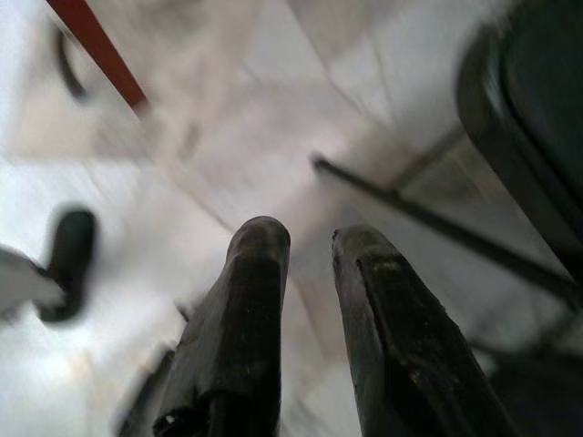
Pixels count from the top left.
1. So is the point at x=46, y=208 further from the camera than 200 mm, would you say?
Yep.
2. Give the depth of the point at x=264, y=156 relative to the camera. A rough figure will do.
The point at x=264, y=156 sits about 650 mm away.
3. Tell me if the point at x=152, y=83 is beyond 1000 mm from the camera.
Nope.
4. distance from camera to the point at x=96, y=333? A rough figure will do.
Maybe 609 mm.
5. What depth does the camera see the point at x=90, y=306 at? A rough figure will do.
It's about 611 mm away.
